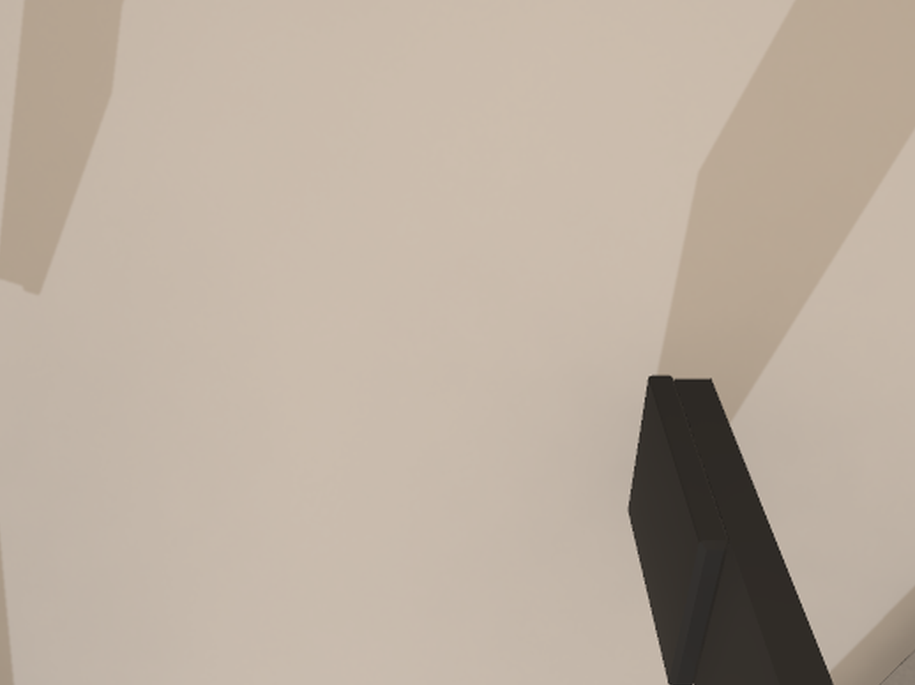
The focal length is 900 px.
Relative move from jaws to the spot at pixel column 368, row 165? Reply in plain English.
The displacement from the fingertips to the spot at pixel column 368, row 165 in the end-effector frame is 0.3 in right, 0.8 in up and 0.9 in forward.
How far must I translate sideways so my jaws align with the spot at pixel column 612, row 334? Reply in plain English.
The lateral shift required before the jaws line up with the spot at pixel column 612, row 334 is 1.4 in right.
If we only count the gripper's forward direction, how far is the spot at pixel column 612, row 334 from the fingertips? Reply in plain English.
Counting only the direction the gripper points, the spot at pixel column 612, row 334 is ahead of the jaw tips by 0.4 in.
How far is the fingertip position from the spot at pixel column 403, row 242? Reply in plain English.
From the fingertips, the distance to the spot at pixel column 403, row 242 comes to 1.0 in.
